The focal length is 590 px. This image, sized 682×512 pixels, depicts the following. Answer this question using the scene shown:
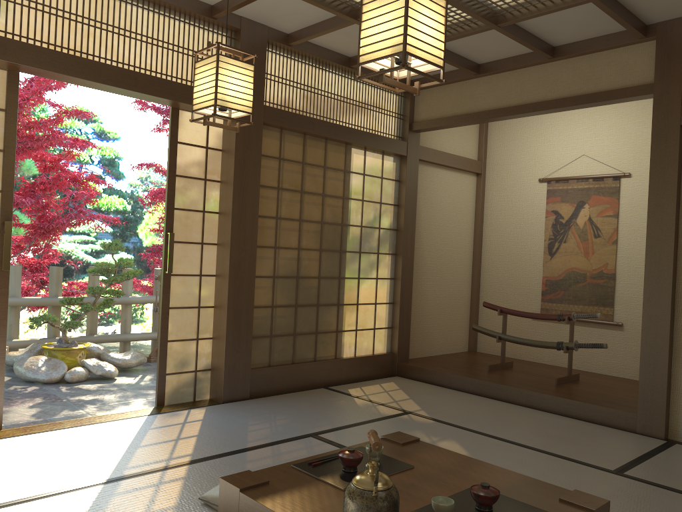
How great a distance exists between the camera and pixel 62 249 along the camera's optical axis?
9.78 meters

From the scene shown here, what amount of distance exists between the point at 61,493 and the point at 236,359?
1.96m

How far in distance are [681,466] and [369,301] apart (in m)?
2.96

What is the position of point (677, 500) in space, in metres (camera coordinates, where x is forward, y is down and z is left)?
(3.07, 1.27, -1.74)

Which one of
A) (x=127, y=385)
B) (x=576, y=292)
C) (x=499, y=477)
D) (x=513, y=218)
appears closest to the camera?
(x=499, y=477)

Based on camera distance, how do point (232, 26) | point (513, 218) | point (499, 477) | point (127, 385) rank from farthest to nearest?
point (513, 218), point (127, 385), point (232, 26), point (499, 477)

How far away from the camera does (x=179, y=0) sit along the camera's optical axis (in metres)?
4.21

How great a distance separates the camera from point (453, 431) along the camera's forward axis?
4115 millimetres

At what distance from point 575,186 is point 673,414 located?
106 inches

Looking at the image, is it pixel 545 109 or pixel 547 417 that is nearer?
pixel 547 417

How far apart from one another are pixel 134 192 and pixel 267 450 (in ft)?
26.1

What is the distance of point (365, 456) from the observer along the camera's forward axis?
2473 mm

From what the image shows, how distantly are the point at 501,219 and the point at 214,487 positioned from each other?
16.2 ft

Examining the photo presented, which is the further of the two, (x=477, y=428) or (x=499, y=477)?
(x=477, y=428)

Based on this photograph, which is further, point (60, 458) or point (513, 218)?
point (513, 218)

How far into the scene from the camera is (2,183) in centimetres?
364

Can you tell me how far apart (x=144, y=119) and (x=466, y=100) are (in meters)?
6.84

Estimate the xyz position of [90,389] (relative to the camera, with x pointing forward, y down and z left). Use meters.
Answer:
(5.21, 1.18, 2.21)

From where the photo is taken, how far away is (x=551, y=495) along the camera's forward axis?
2.17m

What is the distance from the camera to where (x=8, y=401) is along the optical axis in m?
4.71

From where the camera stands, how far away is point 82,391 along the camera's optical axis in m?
5.15

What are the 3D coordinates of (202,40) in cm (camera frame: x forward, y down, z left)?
(444, -162, 104)

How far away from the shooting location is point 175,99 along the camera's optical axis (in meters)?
4.21
